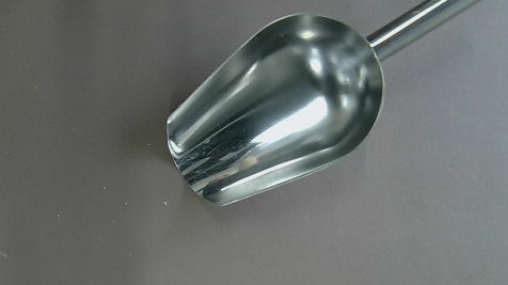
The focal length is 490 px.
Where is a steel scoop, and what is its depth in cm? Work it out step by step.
Pixel: (271, 107)
Edges: (299, 14), (378, 113)
Apparent span = √((378 − 299)² + (113 − 14)²) = 127 px
True span ≈ 8.1 cm
Depth = focal length × true span / apparent span = 490 × 8.1 / 127 = 31.3 cm
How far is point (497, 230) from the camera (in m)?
0.36
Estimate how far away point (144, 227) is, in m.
0.35
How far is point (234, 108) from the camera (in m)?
0.32
